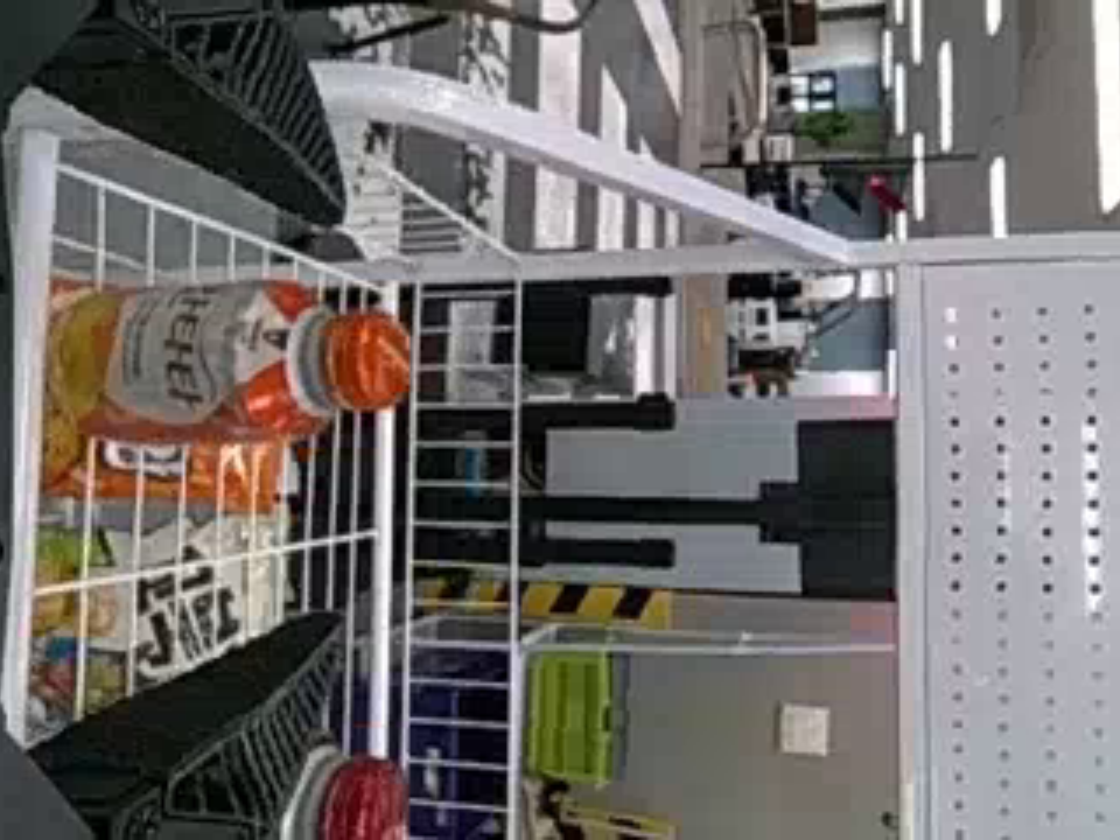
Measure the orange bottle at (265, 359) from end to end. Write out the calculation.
Physical size ≈ 13.7 cm
Endpoints: (50, 369), (407, 354)
Size in the image = √((407 − 50)² + (369 − 354)²) = 357 px
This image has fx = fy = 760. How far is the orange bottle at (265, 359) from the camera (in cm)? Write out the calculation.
Depth = focal length × physical size / size in the image = 760 × 13.7 / 357 = 29.2 cm
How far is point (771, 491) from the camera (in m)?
1.375
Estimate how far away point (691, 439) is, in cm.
226.6
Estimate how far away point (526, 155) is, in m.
0.305
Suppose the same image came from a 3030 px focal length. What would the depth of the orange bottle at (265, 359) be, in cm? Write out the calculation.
Depth = focal length × physical size / size in the image = 3030 × 13.7 / 357 = 116.3 cm
